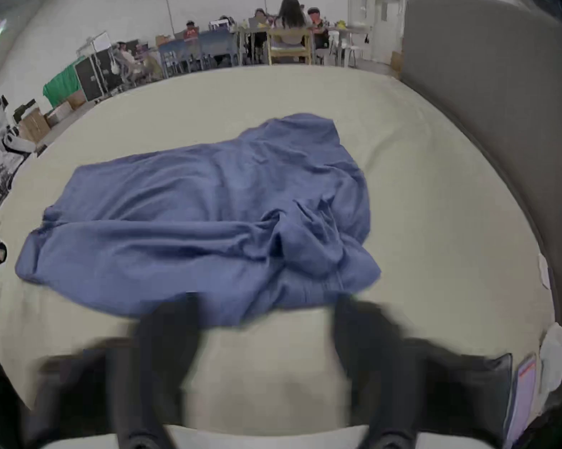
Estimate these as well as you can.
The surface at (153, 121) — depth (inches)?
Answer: ~18.8 inches.
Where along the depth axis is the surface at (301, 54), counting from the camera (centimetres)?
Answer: ~201.9 centimetres.
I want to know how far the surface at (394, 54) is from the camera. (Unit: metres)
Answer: ~3.568 metres.
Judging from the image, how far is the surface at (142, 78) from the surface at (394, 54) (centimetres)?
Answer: ~602.6 centimetres.
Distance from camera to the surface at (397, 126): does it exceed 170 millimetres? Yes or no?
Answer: Yes.
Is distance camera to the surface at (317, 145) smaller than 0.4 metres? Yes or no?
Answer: Yes.
